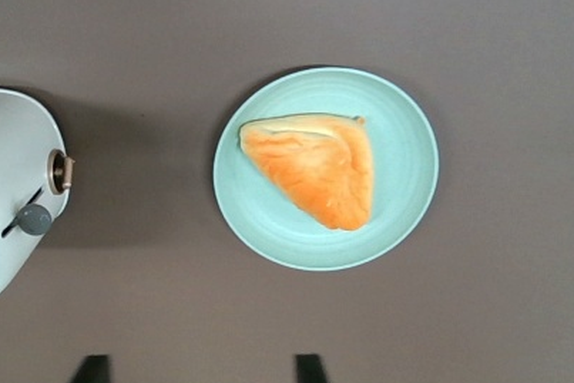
### Where in the image can you see a triangular pastry?
(318, 165)

### how much left or right till im lined up with the small brownish knob @ (63, 172)
Use inches. Number only. Use signs: + is right.
-6

